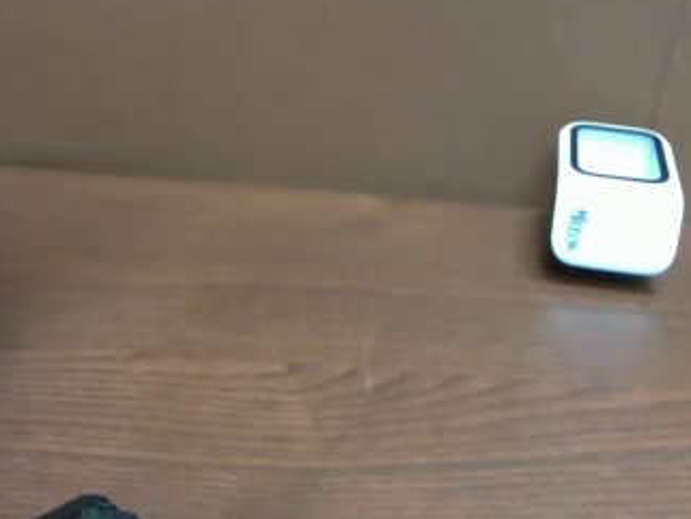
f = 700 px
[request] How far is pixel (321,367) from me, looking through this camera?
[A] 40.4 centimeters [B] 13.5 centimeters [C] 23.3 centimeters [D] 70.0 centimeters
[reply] [A]
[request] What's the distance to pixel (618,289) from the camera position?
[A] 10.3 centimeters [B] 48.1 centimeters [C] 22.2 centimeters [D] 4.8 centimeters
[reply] [B]
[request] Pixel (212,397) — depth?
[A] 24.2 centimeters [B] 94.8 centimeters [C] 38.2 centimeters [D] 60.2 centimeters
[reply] [C]
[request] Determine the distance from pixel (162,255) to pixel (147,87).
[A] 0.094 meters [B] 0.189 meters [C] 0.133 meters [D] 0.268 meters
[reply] [B]
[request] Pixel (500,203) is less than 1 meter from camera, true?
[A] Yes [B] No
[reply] [A]
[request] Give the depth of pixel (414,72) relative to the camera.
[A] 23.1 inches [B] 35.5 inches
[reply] [A]
